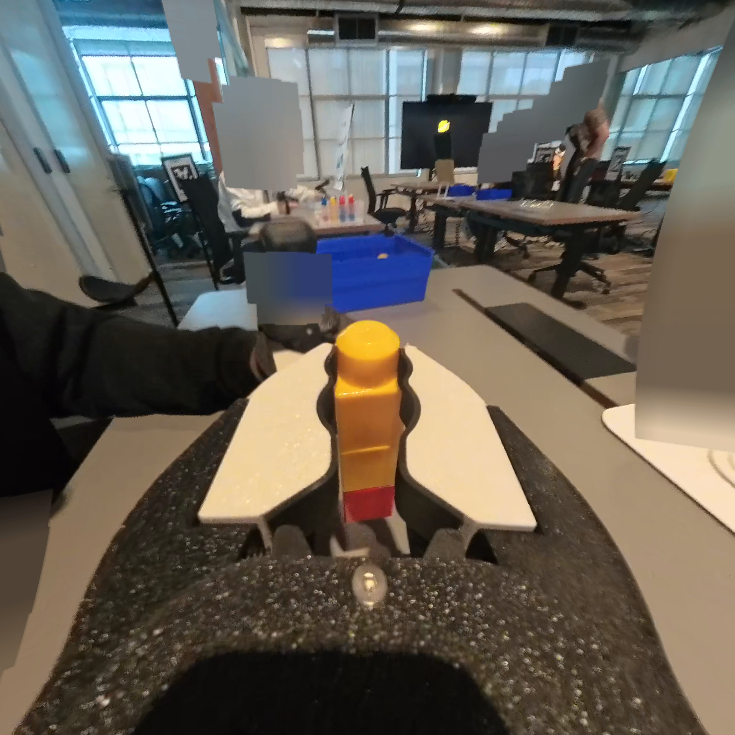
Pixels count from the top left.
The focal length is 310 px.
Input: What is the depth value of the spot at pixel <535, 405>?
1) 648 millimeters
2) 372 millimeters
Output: 2
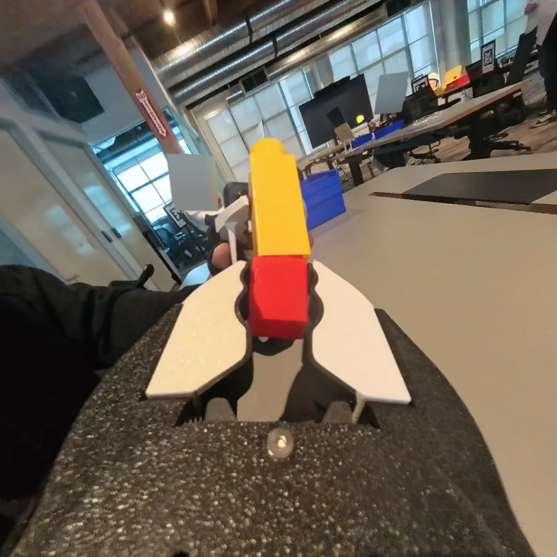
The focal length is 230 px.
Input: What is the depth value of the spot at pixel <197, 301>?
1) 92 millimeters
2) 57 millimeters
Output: 1
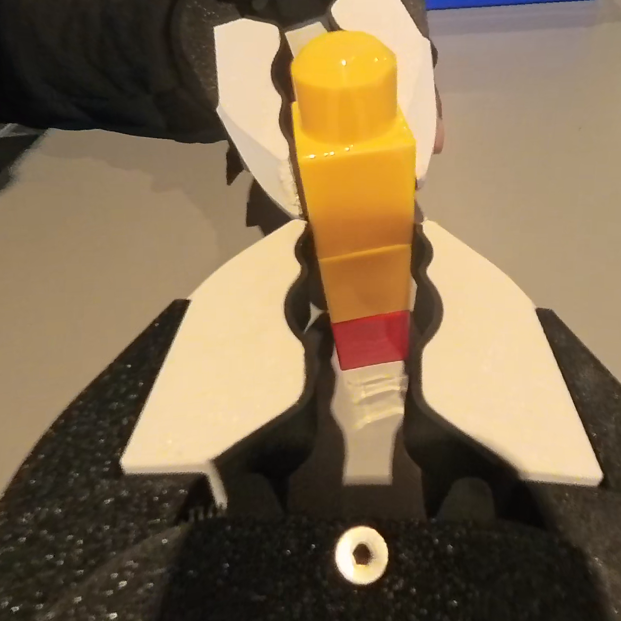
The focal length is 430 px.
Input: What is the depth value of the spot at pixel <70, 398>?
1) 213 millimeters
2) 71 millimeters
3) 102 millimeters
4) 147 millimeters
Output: 1
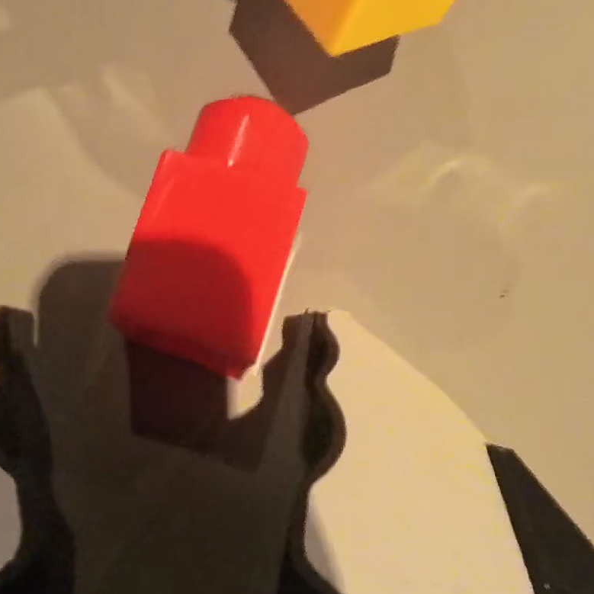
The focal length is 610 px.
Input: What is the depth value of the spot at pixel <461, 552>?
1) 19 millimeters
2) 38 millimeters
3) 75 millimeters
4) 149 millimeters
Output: 3
